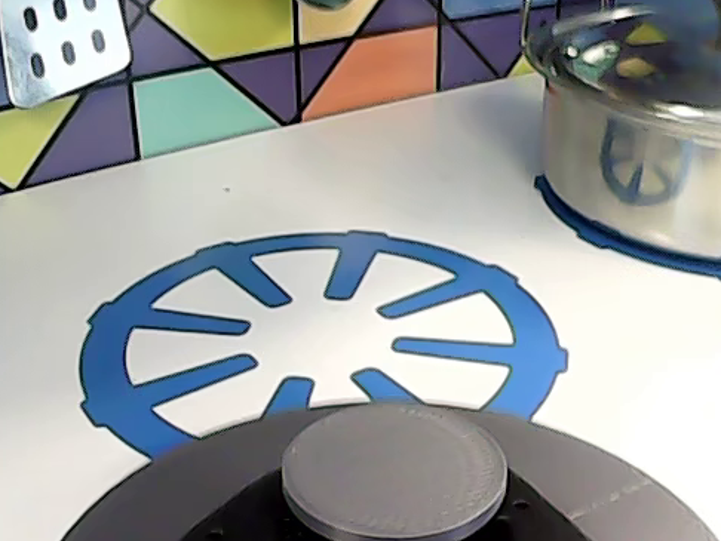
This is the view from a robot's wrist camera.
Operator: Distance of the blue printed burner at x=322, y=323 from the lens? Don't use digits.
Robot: two hundred fifteen millimetres
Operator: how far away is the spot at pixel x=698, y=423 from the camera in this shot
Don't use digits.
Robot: one hundred eighty millimetres
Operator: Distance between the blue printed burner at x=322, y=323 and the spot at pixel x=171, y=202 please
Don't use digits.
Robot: eighty-three millimetres
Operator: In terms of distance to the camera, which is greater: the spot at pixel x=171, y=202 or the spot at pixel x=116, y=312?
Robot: the spot at pixel x=171, y=202
